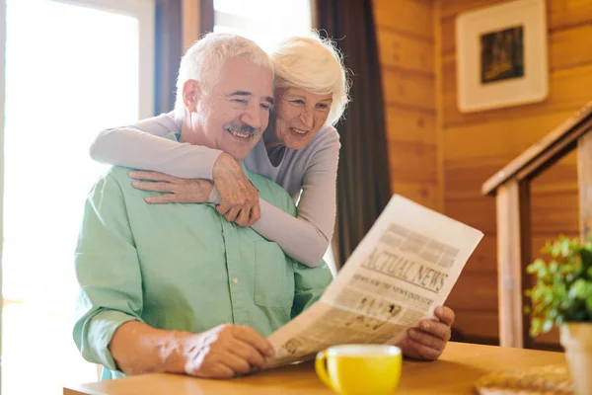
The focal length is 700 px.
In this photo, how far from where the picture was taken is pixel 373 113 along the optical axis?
3799 millimetres

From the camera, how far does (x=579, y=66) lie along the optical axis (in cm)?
378

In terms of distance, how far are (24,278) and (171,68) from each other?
1075mm

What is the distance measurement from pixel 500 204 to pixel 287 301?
4.50 feet

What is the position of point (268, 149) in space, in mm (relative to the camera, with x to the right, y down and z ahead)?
(-67, -117, 1707)

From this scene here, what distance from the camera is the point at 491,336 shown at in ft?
13.2

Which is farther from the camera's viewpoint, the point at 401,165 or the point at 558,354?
the point at 401,165

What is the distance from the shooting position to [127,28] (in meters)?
3.06

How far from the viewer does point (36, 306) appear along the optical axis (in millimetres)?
2791

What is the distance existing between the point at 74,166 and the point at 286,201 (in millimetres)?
1570

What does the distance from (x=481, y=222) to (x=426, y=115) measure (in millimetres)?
757

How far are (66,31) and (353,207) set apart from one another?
5.33 ft

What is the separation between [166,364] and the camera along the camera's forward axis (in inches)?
42.1

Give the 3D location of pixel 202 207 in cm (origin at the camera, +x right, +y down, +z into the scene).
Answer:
(-19, 2, 139)

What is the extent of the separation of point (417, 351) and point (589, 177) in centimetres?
131

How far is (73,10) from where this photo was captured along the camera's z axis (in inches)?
114

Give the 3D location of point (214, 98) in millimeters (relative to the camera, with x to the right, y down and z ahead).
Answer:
(-166, -203, 1423)

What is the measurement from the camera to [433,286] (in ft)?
3.63

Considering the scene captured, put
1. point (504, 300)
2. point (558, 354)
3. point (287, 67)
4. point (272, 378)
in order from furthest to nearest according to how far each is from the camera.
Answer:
point (504, 300) → point (287, 67) → point (558, 354) → point (272, 378)

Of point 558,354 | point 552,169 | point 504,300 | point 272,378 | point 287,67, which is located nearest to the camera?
point 272,378

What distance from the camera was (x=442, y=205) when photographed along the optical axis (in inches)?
173

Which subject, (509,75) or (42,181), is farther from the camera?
(509,75)

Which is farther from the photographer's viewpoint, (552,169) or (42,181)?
(552,169)
